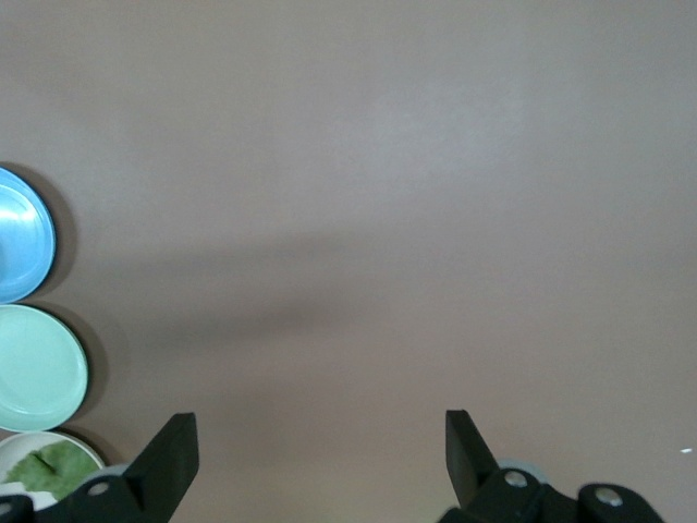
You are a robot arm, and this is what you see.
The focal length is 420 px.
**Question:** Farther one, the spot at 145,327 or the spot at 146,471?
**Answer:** the spot at 145,327

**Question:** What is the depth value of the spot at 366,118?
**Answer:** approximately 558 mm

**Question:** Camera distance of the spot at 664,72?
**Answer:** approximately 539 mm

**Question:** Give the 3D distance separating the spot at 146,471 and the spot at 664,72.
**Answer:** approximately 696 mm

